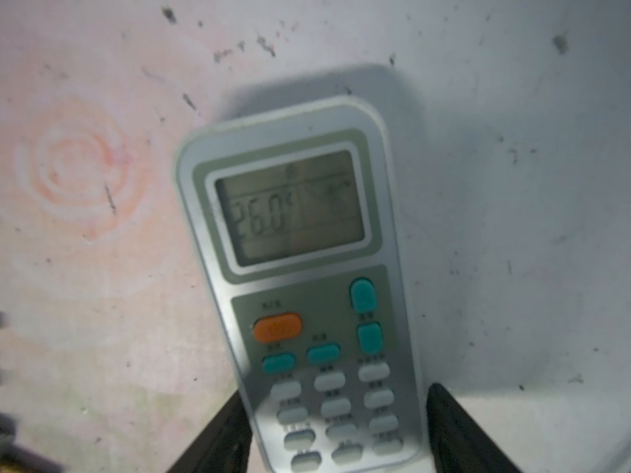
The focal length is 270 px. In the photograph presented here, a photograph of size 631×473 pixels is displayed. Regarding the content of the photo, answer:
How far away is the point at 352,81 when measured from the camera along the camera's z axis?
7.7 centimetres

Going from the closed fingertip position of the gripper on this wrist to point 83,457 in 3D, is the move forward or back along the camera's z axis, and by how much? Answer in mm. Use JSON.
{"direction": "forward", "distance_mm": 18}

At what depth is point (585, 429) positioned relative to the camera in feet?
0.308

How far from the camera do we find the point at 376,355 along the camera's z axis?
76 mm

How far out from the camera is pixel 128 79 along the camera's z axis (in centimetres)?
8.2

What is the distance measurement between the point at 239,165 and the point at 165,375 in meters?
0.080

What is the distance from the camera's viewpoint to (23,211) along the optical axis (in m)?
0.091

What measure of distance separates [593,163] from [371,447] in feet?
0.356

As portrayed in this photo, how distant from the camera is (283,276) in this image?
73mm

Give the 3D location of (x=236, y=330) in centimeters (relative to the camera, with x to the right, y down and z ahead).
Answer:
(-2.2, 2.5, 7.6)

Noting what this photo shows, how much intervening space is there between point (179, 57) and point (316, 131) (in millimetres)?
46

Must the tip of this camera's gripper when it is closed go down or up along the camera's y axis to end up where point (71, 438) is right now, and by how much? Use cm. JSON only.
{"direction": "down", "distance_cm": 1.9}

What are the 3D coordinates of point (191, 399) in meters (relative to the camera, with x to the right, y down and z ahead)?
(-0.046, 0.058, 0.102)

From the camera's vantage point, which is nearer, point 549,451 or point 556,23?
point 556,23

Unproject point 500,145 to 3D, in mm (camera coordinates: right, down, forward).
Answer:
(56, -26, 77)

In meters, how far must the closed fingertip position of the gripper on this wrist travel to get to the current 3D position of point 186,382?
0.054

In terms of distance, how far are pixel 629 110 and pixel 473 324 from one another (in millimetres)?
75

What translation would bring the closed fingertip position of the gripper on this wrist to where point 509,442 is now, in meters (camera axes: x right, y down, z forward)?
(0.071, 0.023, 0.005)

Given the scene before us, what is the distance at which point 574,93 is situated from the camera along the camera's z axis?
0.073 metres

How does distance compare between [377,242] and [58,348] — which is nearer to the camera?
[377,242]

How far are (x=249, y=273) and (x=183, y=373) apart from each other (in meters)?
0.055

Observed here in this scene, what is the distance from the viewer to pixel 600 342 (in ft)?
0.285

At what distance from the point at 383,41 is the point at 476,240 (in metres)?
0.062

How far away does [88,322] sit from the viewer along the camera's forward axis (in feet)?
0.320

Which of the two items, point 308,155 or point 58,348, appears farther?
point 58,348
